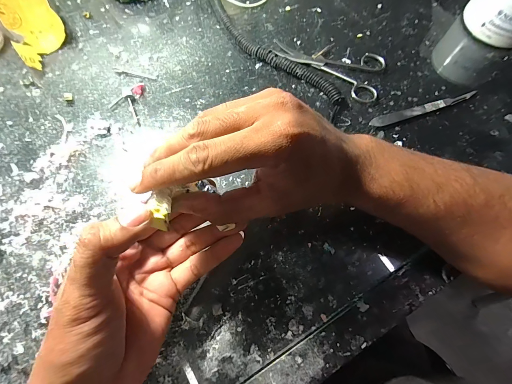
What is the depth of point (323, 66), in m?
0.325
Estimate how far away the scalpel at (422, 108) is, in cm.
31.1
